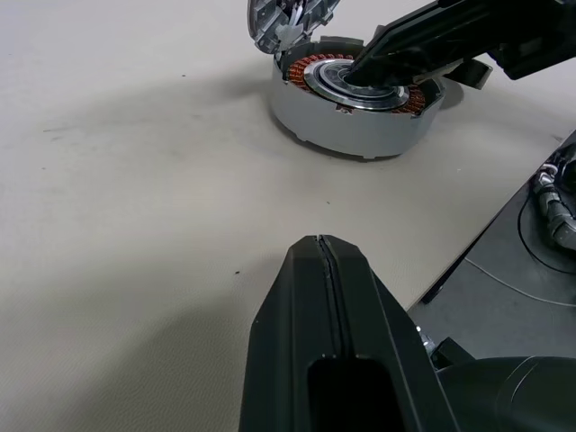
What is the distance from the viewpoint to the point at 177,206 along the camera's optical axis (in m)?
0.144

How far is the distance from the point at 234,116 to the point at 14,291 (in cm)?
13.0

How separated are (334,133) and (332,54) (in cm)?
8.1

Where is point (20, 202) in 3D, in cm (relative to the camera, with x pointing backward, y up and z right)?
(-13.7, 0.6, -10.5)

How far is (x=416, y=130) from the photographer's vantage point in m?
0.178

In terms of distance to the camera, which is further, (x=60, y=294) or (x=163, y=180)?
(x=163, y=180)

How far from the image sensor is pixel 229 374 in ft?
0.331

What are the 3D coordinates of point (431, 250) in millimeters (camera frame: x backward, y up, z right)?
(-144, -13, 58)

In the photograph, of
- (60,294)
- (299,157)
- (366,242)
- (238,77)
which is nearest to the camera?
(60,294)

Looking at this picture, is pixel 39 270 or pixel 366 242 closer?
pixel 39 270

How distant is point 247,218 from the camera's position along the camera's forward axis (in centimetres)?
14.4

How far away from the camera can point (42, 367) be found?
9.7 cm

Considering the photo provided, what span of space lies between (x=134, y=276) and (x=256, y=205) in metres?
0.055

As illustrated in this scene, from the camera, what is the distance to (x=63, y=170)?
0.496 feet

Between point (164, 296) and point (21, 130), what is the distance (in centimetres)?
12.1

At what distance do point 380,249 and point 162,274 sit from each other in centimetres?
8.1

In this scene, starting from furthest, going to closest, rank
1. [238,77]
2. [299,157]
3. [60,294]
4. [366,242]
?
1. [238,77]
2. [299,157]
3. [366,242]
4. [60,294]

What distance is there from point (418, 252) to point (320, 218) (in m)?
0.042

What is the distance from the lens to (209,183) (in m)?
0.156

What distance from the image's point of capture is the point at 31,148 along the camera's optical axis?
0.158 metres

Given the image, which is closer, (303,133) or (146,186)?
(146,186)

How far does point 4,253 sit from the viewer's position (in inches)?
4.74

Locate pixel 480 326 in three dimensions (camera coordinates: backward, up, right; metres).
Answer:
(-0.943, -0.289, 0.513)
